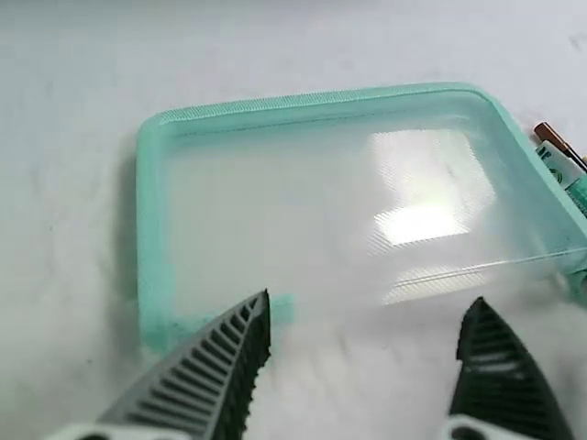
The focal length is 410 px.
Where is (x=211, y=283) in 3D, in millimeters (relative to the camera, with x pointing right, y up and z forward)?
(-38, -29, 190)

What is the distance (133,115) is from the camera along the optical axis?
23.4cm

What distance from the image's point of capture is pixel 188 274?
19.1 centimetres

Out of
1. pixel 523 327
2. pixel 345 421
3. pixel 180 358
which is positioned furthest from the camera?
pixel 523 327

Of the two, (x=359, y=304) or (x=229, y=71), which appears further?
(x=229, y=71)

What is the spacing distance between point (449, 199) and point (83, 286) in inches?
7.68

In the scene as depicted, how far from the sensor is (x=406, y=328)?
195 mm

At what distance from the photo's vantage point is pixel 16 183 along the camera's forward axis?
20.1 cm

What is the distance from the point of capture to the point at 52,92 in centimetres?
23.4

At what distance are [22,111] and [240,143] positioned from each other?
11.8 cm

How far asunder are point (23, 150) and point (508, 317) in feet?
0.85

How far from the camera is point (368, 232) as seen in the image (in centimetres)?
21.9

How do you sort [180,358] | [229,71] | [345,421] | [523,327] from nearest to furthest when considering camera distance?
1. [180,358]
2. [345,421]
3. [523,327]
4. [229,71]

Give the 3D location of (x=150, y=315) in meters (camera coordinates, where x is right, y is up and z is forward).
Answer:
(-0.059, -0.039, 0.173)

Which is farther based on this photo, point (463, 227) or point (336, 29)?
point (336, 29)

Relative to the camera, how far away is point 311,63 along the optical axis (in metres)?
0.28

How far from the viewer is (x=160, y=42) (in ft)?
0.89

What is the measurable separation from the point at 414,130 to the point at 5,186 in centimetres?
22.8

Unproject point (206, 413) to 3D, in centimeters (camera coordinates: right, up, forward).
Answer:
(-1.7, -3.8, 8.3)

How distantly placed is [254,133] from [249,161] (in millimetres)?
21

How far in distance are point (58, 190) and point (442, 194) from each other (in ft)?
0.67

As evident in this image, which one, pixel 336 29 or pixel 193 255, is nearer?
pixel 193 255

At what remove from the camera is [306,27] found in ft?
0.99
